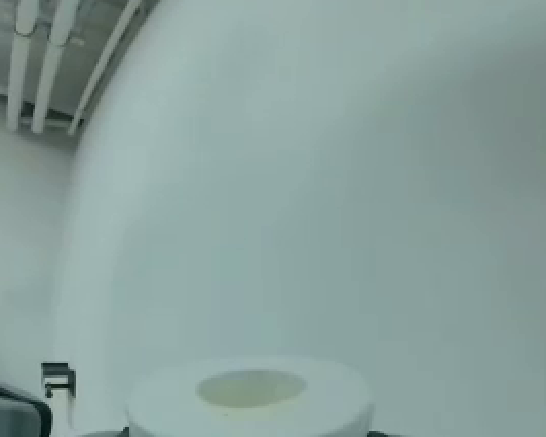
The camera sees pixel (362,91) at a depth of 26.8 cm.
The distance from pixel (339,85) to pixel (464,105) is 12.3 cm.
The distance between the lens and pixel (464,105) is 19.9 cm.
